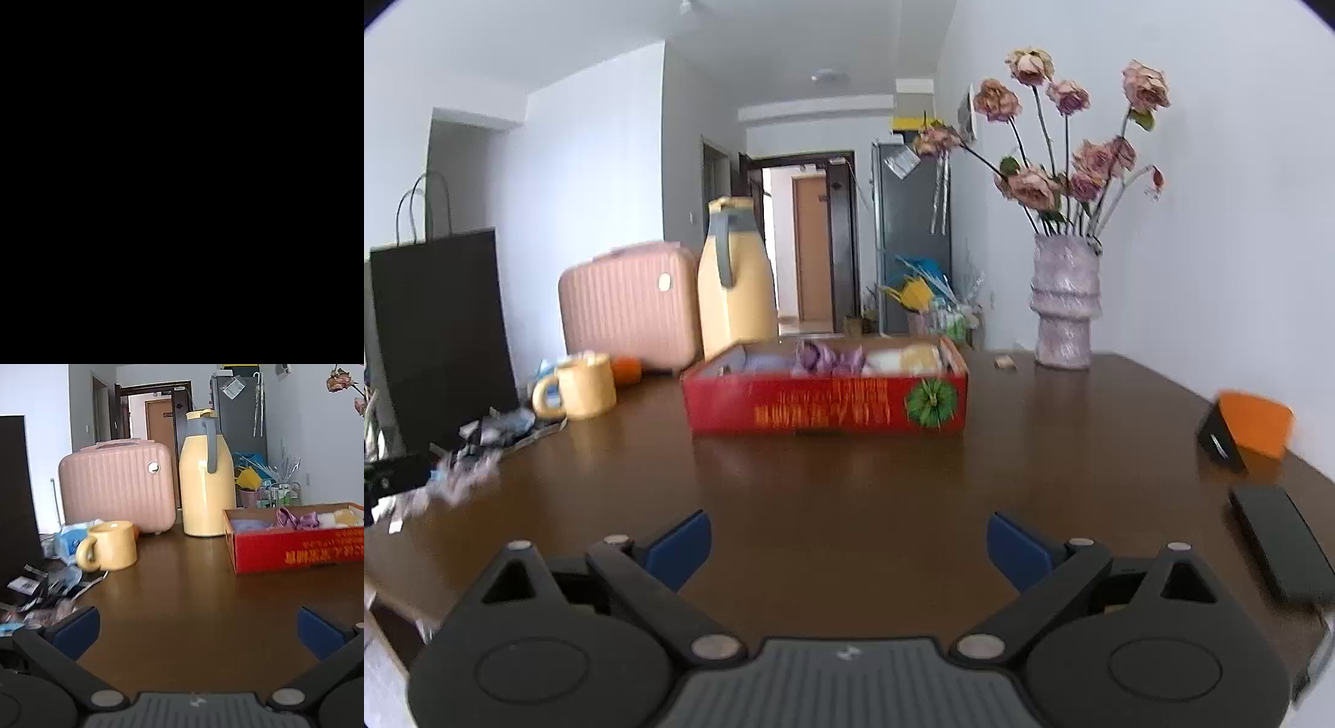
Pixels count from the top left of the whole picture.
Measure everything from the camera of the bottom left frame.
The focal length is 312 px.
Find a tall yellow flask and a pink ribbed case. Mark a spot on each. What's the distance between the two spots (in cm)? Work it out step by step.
Tall yellow flask: pixel (206, 474), depth ≈ 72.3 cm
Pink ribbed case: pixel (117, 486), depth ≈ 76.1 cm
Gap across the image ≈ 22.5 cm
Depth gap = 76.1 - 72.3 = 3.8 cm
Total distance = sqrt(gap across the image^2 + depth gap^2) = sqrt(22.5^2 + 3.8^2) = 22.8 cm
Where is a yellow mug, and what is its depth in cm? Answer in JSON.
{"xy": [110, 545], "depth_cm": 57.1}
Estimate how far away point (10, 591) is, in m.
0.450
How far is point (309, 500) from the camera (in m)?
2.201
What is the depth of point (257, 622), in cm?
37.1
